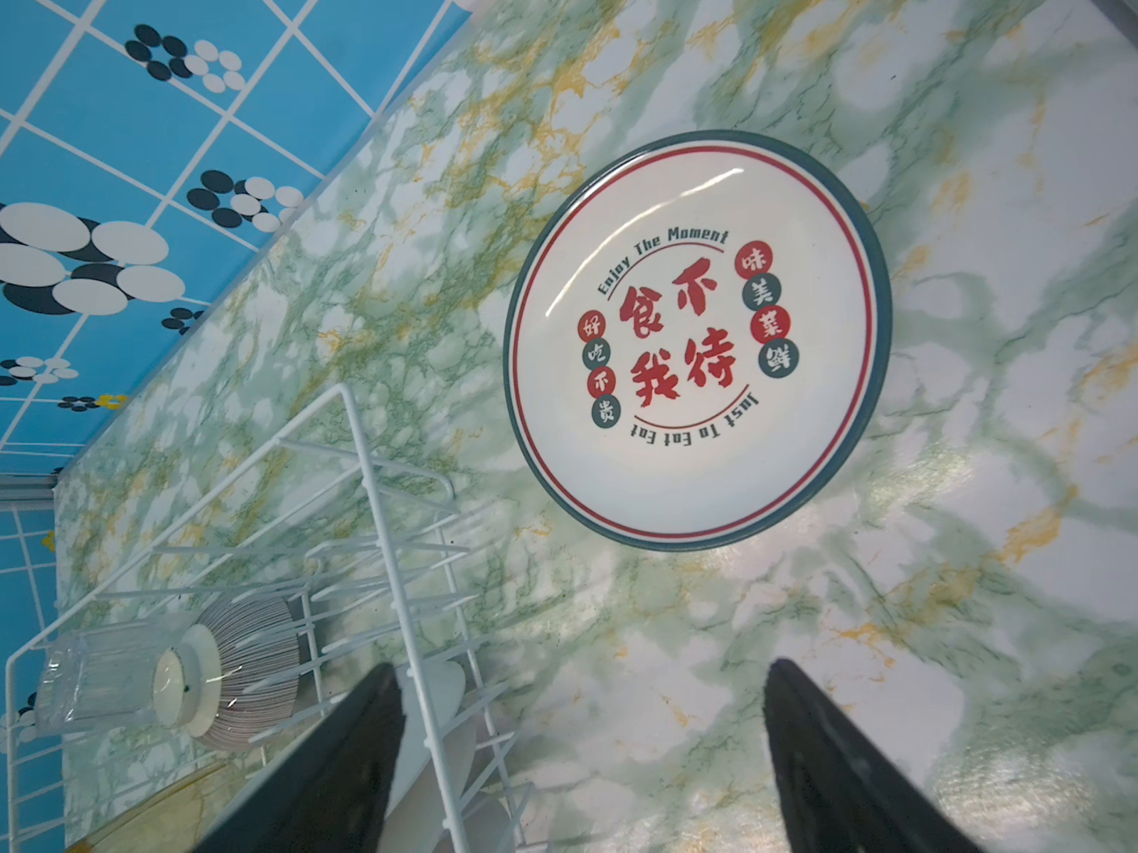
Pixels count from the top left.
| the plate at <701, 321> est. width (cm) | 20 |
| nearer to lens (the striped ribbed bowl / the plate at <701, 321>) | plate |
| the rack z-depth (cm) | 38 |
